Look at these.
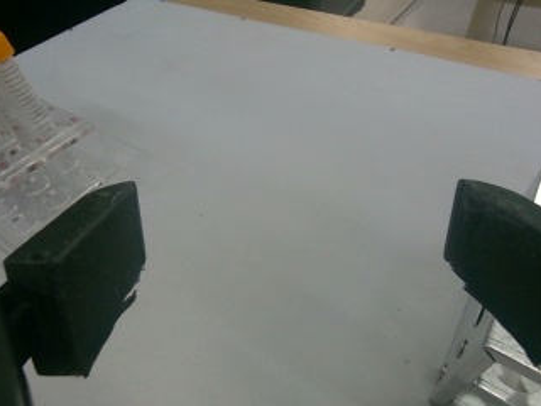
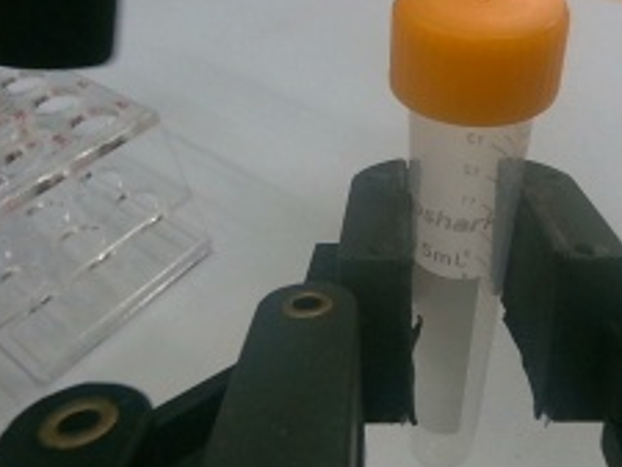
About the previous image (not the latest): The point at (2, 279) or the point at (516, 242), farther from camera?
the point at (2, 279)
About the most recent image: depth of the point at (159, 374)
22.8 cm
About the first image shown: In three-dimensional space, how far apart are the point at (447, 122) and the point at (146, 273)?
26.5 cm
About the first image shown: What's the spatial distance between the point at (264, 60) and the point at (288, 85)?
5.8 cm
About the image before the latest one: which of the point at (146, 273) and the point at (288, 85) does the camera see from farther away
the point at (288, 85)
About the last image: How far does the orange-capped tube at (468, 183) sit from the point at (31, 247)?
20.7 cm
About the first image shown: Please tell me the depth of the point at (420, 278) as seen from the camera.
21.7 cm
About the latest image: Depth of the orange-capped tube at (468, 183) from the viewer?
7.2 cm
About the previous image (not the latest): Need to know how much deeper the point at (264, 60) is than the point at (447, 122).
8.9 cm
